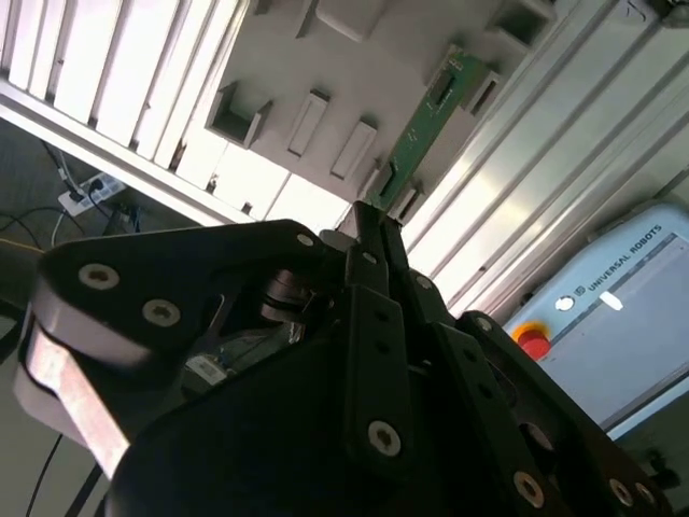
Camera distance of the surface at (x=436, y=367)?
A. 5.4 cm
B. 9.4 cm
B
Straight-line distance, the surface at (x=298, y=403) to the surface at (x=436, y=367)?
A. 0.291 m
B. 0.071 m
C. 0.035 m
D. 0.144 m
C
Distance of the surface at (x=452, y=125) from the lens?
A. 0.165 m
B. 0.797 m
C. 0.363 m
C
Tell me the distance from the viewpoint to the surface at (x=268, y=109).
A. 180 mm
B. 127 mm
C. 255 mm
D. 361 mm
D
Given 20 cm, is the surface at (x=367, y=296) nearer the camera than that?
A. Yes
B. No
A
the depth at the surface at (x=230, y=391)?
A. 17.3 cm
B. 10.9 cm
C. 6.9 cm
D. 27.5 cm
C
